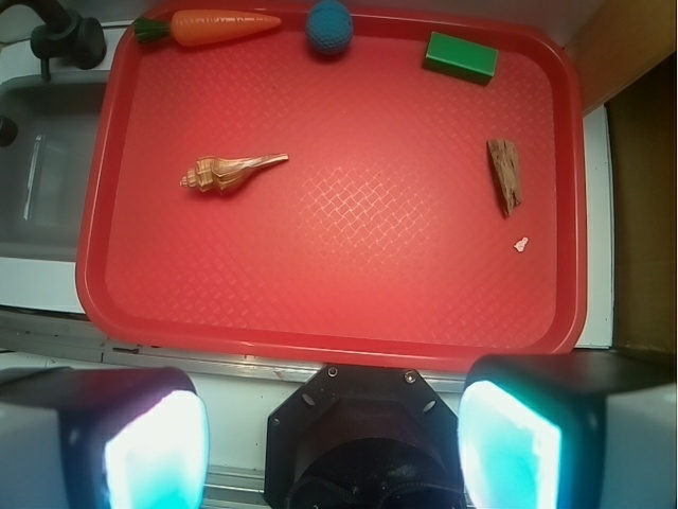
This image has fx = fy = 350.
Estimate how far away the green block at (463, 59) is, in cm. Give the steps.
Physical size ≈ 6.1 cm
Edges: (427, 49), (494, 68)
Apparent size = sqrt((494 - 427)^2 + (68 - 49)^2) = 70 px
Distance = focal length * physical size / apparent size = 350 * 6.1 / 70 = 30.5 cm
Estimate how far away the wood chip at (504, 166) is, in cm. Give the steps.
Physical size ≈ 5.8 cm
Edges: (499, 139), (514, 208)
Apparent size = sqrt((514 - 499)^2 + (208 - 139)^2) = 71 px
Distance = focal length * physical size / apparent size = 350 * 5.8 / 71 = 28.6 cm
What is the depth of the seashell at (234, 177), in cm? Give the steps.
Physical size ≈ 2.5 cm
Edges: (234, 158), (235, 189)
Apparent size = sqrt((235 - 234)^2 + (189 - 158)^2) = 31 px
Distance = focal length * physical size / apparent size = 350 * 2.5 / 31 = 28.2 cm
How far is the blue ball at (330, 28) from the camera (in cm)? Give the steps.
Physical size ≈ 4.0 cm
Edges: (305, 28), (353, 28)
Apparent size = 353 - 305 = 48 px
Distance = focal length * physical size / apparent size = 350 * 4.0 / 48 = 29.2 cm
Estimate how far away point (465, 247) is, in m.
0.29
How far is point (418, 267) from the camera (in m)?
0.29
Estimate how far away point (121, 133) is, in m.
0.30
